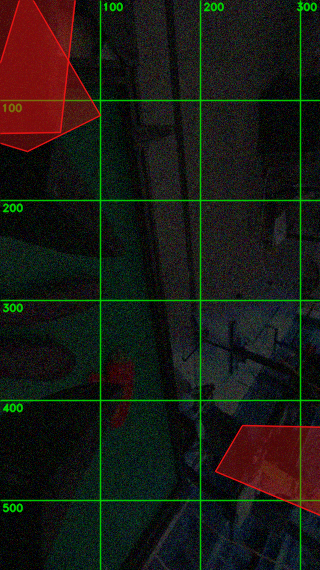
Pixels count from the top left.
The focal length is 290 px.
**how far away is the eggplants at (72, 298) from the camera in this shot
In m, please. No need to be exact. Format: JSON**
{"value_m": 0.3}

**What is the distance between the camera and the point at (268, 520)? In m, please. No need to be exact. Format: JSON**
{"value_m": 2.0}

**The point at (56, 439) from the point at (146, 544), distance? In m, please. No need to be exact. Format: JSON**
{"value_m": 0.8}

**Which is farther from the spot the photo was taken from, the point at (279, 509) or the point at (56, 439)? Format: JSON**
{"value": "point at (279, 509)"}

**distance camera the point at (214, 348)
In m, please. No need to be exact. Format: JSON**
{"value_m": 2.5}

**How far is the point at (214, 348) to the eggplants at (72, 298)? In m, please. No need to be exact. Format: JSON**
{"value_m": 2.3}

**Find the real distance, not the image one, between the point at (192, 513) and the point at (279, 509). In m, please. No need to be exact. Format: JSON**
{"value_m": 0.9}

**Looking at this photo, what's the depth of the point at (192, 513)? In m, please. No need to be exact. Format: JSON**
{"value_m": 2.6}

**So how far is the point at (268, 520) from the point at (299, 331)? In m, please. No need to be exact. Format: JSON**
{"value_m": 2.1}

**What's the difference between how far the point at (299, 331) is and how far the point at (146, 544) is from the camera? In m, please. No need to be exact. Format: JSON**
{"value_m": 2.9}

